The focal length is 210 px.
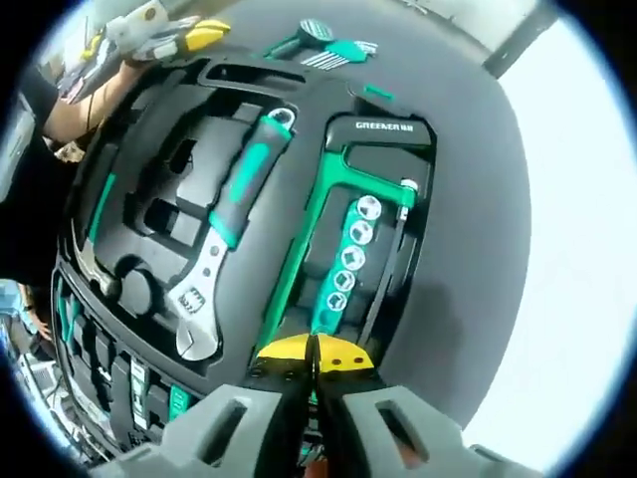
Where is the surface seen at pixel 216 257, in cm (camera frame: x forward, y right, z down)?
(12.5, -6.5, 1.3)

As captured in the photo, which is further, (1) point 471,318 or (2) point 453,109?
(2) point 453,109

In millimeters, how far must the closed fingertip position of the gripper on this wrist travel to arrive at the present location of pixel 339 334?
11

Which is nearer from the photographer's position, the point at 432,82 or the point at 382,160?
the point at 382,160

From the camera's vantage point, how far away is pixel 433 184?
0.145 meters

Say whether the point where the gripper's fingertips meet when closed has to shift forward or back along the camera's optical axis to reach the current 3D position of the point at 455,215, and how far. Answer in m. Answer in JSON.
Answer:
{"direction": "forward", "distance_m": 0.055}

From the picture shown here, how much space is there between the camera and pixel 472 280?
0.573ft

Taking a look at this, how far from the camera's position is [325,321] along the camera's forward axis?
0.129m

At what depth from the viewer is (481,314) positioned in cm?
17.1

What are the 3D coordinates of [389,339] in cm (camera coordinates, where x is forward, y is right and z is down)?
(12.8, 5.1, 7.0)

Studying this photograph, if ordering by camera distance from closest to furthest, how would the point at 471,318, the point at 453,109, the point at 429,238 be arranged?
the point at 429,238 < the point at 471,318 < the point at 453,109

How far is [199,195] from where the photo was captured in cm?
12.7

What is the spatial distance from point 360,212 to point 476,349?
216 mm

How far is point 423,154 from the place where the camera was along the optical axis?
154 mm

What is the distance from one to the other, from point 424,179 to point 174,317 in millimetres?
232

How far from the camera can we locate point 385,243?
140mm

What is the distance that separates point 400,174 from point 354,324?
116mm

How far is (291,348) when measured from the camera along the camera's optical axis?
8.9 centimetres

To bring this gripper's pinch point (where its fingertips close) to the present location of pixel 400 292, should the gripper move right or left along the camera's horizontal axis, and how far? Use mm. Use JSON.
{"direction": "right", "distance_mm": 48}

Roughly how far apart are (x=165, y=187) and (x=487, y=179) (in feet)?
1.153

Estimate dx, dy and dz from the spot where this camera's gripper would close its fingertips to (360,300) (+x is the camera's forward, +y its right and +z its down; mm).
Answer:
(8, 19, -13)

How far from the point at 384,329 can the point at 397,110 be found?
0.594 ft

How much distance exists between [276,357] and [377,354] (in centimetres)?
8.1

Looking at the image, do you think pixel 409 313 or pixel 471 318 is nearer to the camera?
pixel 409 313

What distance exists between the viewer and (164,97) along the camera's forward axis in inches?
5.28

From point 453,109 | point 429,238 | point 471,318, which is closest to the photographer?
point 429,238

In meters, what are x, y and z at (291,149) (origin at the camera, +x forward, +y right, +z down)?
(0.138, -0.018, -0.062)
